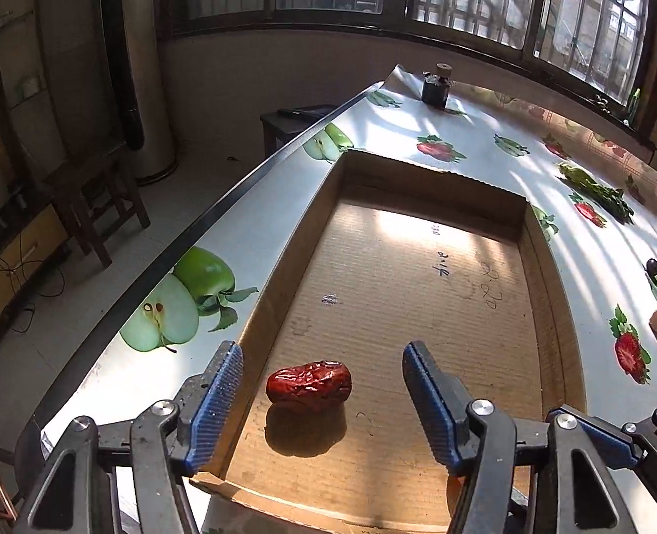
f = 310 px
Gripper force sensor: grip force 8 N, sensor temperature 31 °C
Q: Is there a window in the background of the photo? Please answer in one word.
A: Yes
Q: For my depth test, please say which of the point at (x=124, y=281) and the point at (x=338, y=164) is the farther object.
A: The point at (x=124, y=281)
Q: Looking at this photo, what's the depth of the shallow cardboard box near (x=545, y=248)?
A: 0.221 meters
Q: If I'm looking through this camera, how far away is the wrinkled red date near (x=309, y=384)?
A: 0.144 meters
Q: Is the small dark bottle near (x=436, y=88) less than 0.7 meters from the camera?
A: Yep
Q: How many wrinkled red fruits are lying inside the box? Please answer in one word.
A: One
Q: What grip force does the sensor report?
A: The sensor reports a grip force of 8 N.
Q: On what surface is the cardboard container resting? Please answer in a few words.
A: A table with a fruit-and-vegetable-patterned cover
